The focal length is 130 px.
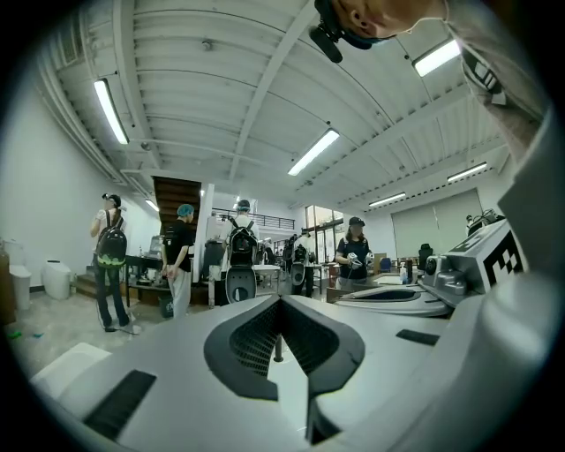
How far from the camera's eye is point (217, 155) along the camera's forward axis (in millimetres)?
2259

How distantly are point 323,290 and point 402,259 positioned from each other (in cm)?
351.0

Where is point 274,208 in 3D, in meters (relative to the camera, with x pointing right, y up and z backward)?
(-0.308, 0.685, -5.233)

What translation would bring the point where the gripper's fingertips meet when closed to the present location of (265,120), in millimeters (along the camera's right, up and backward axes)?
(-255, 1553, -1484)

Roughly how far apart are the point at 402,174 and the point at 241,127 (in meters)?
3.682

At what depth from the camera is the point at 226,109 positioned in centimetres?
136.9

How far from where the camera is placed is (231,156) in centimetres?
232.4

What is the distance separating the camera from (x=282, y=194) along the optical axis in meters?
3.529

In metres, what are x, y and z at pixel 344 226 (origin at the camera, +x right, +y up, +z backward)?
(2.364, -0.016, -4.818)

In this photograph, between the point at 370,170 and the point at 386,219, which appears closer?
the point at 370,170

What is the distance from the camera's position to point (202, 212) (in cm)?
274.5

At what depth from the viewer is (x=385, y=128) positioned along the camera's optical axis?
4.885 ft

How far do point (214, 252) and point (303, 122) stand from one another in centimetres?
293.2

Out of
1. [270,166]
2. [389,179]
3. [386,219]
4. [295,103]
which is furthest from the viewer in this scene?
[386,219]

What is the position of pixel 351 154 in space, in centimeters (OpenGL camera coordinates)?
(126.9, 132.8, -212.0)

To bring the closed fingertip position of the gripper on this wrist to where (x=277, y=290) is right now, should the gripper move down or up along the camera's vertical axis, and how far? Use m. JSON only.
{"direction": "down", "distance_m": 1.330}

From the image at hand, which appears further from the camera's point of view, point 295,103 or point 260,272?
point 260,272

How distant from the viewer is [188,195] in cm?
308.1

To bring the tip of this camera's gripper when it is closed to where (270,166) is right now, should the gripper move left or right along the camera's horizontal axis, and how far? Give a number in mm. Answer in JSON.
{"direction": "left", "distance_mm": 245}

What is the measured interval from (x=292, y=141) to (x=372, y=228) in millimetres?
4785

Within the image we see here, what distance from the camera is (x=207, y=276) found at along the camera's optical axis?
2564 millimetres

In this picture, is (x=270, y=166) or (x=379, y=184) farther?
(x=379, y=184)

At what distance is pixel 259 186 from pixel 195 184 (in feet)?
5.491

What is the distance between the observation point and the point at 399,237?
13.672ft

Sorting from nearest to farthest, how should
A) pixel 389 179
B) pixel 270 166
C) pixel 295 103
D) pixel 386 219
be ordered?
pixel 295 103
pixel 270 166
pixel 389 179
pixel 386 219

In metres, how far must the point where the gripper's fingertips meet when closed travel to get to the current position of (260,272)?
2.686

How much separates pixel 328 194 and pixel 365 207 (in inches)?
75.04
